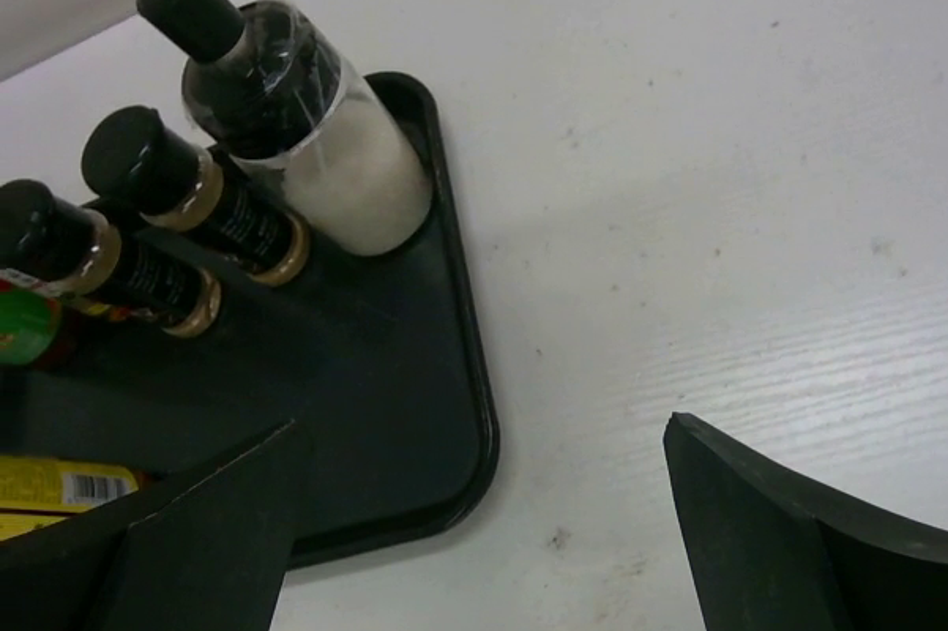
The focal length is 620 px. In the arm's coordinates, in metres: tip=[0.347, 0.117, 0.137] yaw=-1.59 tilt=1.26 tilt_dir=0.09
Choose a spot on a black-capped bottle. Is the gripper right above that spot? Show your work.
Black-capped bottle: at (138, 164)
Going straight down, the gripper lands at: (594, 493)
Offset right in the picture ≈ -0.148 m
Offset up in the picture ≈ 0.122 m
Picture right, in the arm's axes = (cos(yaw), sin(yaw)) = (cos(-1.59), sin(-1.59)) = (-0.019, -1.000)
Picture up, in the arm's axes = (-sin(yaw), cos(yaw)) = (1.000, -0.019)
Move = offset right * picture right + offset up * picture up = -0.148 * (-0.019, -1.000) + 0.122 * (1.000, -0.019) = (0.125, 0.146) m
Target = tip + move = (0.347, 0.117) + (0.125, 0.146) = (0.472, 0.263) m
Length of the move = sqrt(0.125^2 + 0.146^2) = 0.192 m
Lined up (within 0.02 m)? 0.192 >= 0.02, so no
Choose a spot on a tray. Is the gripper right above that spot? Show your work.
Tray: at (363, 352)
Going straight down, the gripper lands at: (594, 493)
Offset right in the picture ≈ -0.109 m
Offset up in the picture ≈ 0.075 m
Picture right, in the arm's axes = (cos(yaw), sin(yaw)) = (cos(-1.59), sin(-1.59)) = (-0.019, -1.000)
Picture up, in the arm's axes = (-sin(yaw), cos(yaw)) = (1.000, -0.019)
Move = offset right * picture right + offset up * picture up = -0.109 * (-0.019, -1.000) + 0.075 * (1.000, -0.019) = (0.077, 0.108) m
Target = tip + move = (0.347, 0.117) + (0.077, 0.108) = (0.424, 0.225) m
Length of the move = sqrt(0.077^2 + 0.108^2) = 0.133 m
Lined up (within 0.02 m)? 0.133 >= 0.02, so no
